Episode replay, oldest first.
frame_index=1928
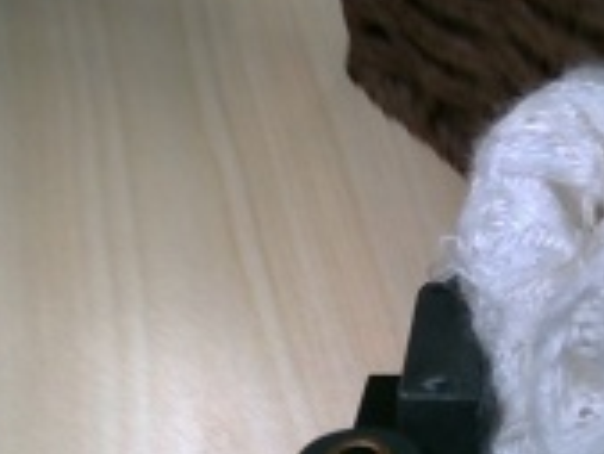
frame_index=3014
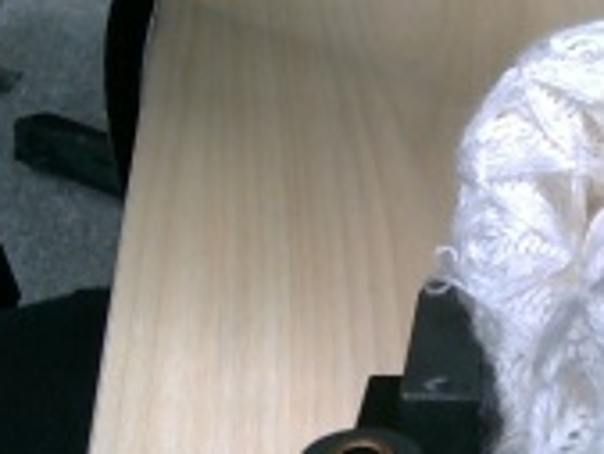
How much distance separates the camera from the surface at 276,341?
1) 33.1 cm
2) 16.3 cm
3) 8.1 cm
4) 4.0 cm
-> 2
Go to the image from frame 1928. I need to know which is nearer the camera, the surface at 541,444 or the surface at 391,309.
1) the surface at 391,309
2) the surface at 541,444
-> 2
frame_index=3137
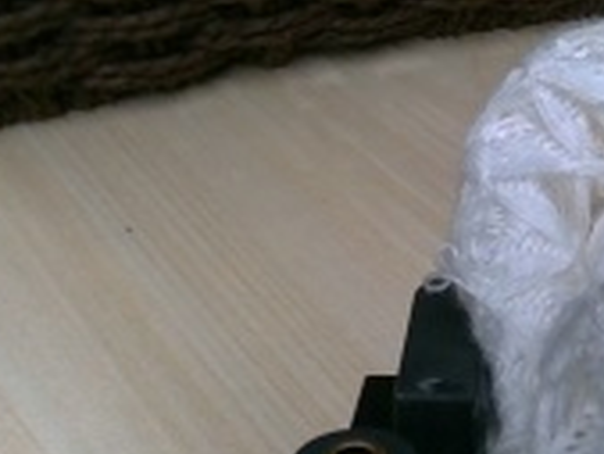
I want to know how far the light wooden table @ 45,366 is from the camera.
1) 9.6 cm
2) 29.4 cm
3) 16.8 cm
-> 3
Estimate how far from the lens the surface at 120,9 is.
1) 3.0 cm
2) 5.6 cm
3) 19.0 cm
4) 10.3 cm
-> 3
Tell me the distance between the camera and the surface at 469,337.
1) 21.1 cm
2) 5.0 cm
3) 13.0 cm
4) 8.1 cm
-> 4
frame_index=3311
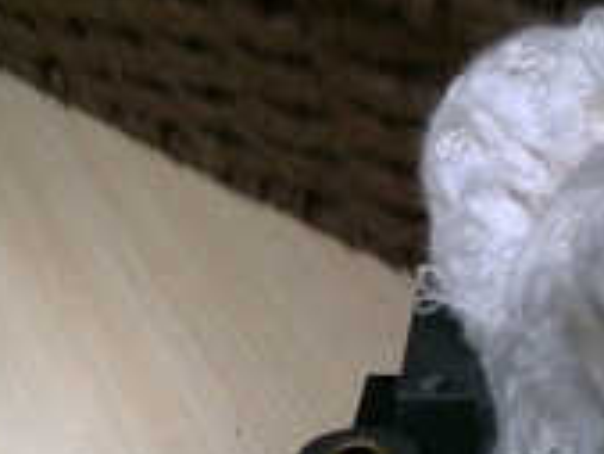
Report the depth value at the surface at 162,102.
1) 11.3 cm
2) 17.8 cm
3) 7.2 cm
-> 2
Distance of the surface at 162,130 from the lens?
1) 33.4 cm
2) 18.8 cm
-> 2
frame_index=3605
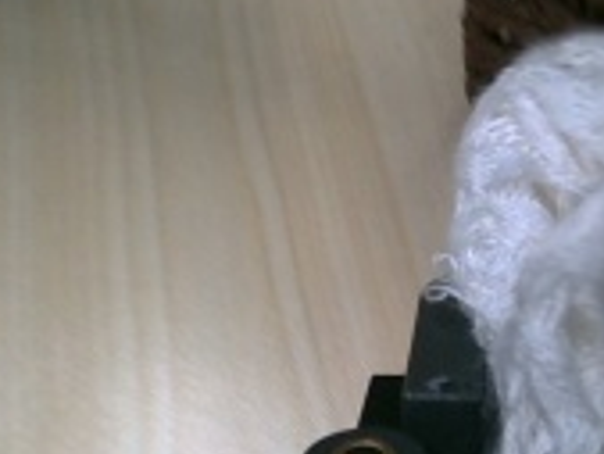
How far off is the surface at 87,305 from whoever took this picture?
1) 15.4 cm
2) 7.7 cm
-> 1
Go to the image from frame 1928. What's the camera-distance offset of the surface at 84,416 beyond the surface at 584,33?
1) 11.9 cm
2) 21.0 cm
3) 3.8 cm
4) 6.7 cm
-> 3
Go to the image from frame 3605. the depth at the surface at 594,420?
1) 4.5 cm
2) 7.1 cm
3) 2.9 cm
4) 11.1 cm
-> 2
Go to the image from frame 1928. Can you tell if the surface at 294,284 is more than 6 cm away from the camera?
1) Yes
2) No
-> 1
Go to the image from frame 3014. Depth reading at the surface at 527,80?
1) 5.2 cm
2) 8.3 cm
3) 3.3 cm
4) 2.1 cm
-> 2
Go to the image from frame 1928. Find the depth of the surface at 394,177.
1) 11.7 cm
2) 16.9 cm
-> 2
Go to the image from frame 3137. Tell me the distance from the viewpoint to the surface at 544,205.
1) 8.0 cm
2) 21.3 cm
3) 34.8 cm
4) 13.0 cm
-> 1
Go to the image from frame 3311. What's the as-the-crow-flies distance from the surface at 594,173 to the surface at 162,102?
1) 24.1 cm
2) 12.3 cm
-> 2
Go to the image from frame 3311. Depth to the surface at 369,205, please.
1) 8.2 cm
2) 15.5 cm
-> 2
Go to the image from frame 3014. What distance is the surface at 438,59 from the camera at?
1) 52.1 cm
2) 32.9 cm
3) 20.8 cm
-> 3
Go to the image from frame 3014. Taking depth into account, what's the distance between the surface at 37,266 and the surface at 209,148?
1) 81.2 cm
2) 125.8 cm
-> 1
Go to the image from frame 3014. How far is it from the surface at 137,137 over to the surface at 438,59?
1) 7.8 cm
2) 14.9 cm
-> 1
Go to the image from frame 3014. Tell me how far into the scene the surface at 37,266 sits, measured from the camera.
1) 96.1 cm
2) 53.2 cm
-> 1
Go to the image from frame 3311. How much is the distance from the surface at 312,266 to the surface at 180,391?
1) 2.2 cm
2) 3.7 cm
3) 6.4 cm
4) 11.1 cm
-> 2
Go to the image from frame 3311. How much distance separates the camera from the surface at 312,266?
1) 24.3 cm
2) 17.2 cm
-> 2
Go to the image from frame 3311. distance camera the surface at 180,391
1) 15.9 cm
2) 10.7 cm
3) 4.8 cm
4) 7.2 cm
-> 1
